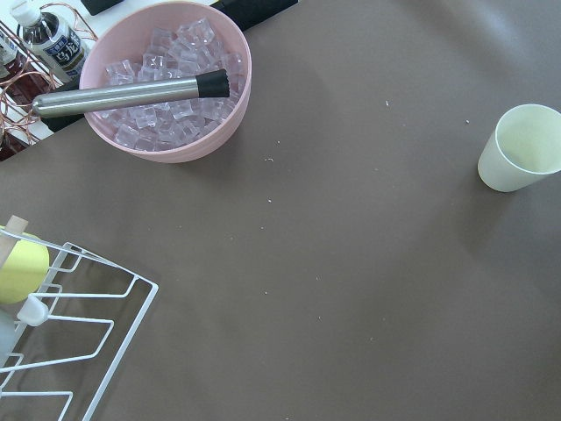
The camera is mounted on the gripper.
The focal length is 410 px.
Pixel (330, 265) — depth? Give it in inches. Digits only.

18.4

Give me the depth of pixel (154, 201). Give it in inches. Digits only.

20.3

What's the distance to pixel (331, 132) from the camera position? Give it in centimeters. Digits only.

51.8

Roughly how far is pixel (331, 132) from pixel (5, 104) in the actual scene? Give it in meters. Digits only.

0.442

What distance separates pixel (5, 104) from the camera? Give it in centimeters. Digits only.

55.2

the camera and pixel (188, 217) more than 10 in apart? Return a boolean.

True

